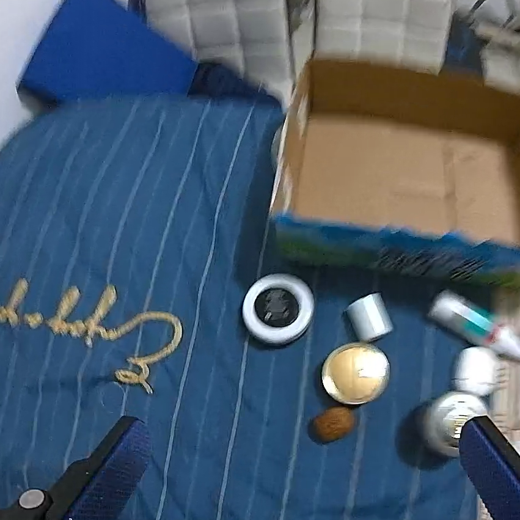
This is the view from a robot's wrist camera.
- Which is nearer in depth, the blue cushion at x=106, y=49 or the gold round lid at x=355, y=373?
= gold round lid
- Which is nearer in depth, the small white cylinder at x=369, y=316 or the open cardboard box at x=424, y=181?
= small white cylinder
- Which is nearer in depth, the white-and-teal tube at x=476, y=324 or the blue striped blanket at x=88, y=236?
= white-and-teal tube
